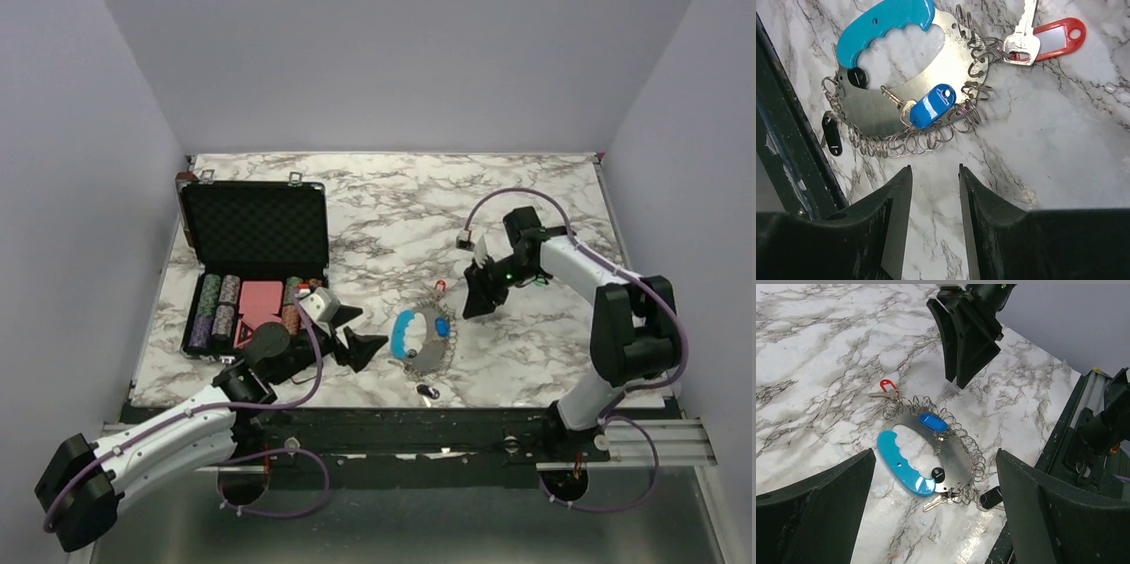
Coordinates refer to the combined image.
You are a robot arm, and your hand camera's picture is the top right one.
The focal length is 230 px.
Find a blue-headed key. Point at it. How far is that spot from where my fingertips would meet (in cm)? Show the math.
Where the fingertips would meet: pixel (935, 171), depth ≈ 14.9 cm
Blue-headed key: pixel (933, 105), depth ≈ 19.7 cm
Forward = object depth − fingertip depth = 19.7 − 14.9 = 4.8 cm
Right of the fingertips ≈ -0.4 cm
Down from the fingertips ≈ -5.1 cm
Total distance = √(forward² + right² + down²) = √(4.8² + (-0.4)² + (-5.1)²) = 7.0 cm
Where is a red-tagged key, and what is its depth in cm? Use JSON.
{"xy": [1048, 40], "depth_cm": 15.5}
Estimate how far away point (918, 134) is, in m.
0.217
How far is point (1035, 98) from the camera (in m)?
0.166
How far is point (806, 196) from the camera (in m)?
0.334
